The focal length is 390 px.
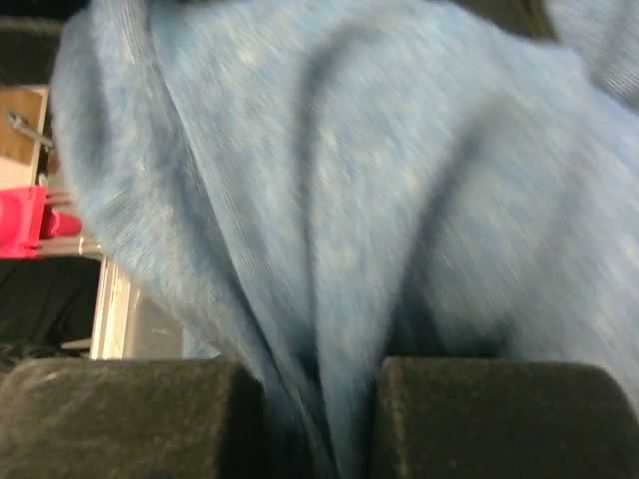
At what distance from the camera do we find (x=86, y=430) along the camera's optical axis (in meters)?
0.030

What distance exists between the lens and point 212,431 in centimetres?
3.1

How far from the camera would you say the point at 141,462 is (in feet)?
0.095

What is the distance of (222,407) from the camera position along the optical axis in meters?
0.033

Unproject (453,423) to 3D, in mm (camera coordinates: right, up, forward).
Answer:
(10, -14, 31)

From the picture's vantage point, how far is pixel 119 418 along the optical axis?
1.22 inches

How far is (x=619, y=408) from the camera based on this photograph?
1.25 inches

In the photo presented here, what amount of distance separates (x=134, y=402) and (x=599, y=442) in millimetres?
37

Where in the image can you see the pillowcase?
[329,200]

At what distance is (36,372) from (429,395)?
0.110 ft

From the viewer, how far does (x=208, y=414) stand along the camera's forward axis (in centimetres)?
3.1

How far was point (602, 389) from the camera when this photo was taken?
1.28 inches

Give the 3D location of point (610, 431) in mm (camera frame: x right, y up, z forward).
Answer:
(22, -15, 30)
